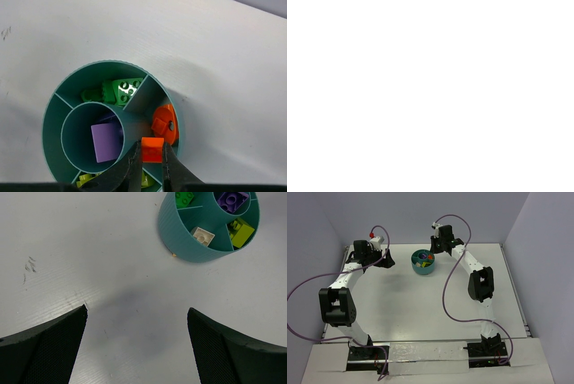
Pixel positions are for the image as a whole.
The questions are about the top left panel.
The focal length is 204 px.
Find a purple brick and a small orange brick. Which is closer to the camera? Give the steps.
Purple brick: at (106, 143), depth ≈ 17.0 cm
Small orange brick: at (152, 148), depth ≈ 14.2 cm
Depths: 14.2 < 17.0
Closer to the camera: small orange brick
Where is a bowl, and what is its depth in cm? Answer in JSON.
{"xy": [50, 117], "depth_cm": 21.7}
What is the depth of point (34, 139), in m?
0.326
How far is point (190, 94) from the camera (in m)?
0.274
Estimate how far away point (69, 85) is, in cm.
21.6
